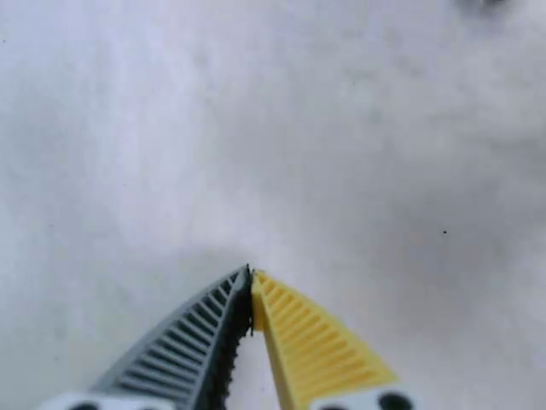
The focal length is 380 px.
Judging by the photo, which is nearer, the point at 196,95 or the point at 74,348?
the point at 74,348

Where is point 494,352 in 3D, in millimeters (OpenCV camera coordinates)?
(77, 51, 134)

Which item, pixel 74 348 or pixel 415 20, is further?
pixel 415 20

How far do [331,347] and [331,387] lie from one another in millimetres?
11

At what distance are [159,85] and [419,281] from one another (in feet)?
0.427

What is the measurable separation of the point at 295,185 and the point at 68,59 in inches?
4.52

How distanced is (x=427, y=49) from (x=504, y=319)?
4.31 inches

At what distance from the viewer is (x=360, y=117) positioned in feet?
0.511

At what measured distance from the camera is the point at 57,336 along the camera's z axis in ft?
0.468

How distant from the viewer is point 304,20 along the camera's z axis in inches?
6.57

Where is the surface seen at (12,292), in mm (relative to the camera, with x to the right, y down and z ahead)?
(-100, 33, 147)

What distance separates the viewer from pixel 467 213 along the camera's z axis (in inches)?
5.71

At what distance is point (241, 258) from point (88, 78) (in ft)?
0.337

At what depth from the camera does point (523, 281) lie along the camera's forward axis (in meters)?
0.139

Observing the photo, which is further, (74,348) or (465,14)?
(465,14)

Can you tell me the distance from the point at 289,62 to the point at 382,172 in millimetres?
61

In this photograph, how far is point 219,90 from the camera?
16.2 centimetres

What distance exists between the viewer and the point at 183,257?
147 millimetres

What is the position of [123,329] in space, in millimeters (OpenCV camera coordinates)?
(-55, 45, 142)

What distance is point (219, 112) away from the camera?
16.0cm

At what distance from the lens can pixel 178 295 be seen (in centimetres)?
14.4
